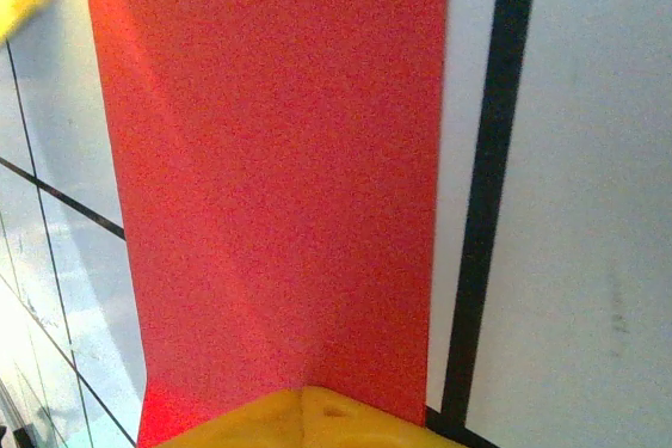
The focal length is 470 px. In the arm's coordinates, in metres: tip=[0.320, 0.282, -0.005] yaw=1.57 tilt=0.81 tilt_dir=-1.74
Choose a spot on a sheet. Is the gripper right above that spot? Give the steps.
Sheet: pixel (271, 176)
Spot straight below the gripper: (303, 413)
Error right in the image ≈ -0.003 m
Error up in the image ≈ 0.047 m
Image right, in the arm's axes = (cos(yaw), sin(yaw)) = (cos(1.57), sin(1.57)) = (0.001, 1.000)
Image up, in the arm's axes = (-sin(yaw), cos(yaw)) = (-1.000, 0.001)
Move = error right × image right + error up × image up = -0.003 × (0.001, 1.000) + 0.047 × (-1.000, 0.001) = (-0.047, -0.003) m
New position = tip + move = (0.320, 0.282) + (-0.047, -0.003) = (0.273, 0.279) m
Distance to move = √((-0.047)² + (-0.003)²) = 0.047 m
Lined up (within 0.02 m)? 0.047 ≥ 0.02, so no
